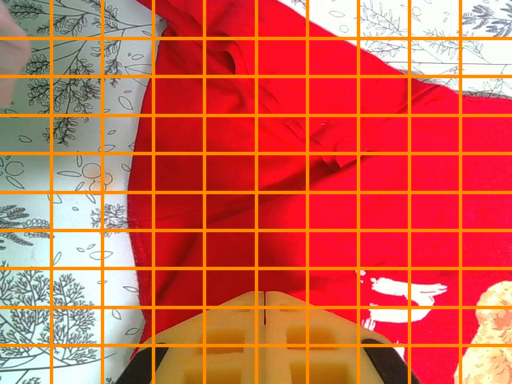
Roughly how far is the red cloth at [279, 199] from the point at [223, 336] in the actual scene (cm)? 10.9
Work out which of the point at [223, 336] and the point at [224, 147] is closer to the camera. point at [223, 336]
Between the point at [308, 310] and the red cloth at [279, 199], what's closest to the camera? point at [308, 310]
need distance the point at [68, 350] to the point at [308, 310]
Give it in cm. 14.2
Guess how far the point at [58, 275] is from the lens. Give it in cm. 15.8
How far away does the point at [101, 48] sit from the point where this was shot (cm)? 17.6
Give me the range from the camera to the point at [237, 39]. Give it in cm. 17.5
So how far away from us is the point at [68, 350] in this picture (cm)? 15.5
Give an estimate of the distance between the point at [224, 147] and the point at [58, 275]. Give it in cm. 10.9
